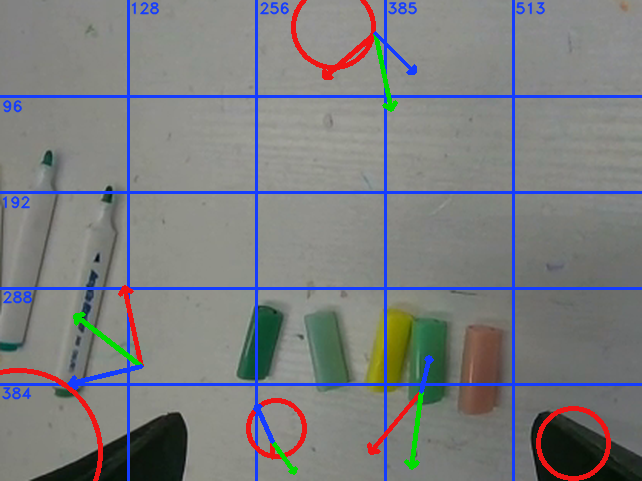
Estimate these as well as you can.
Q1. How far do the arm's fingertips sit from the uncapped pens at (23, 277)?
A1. 23.7 cm

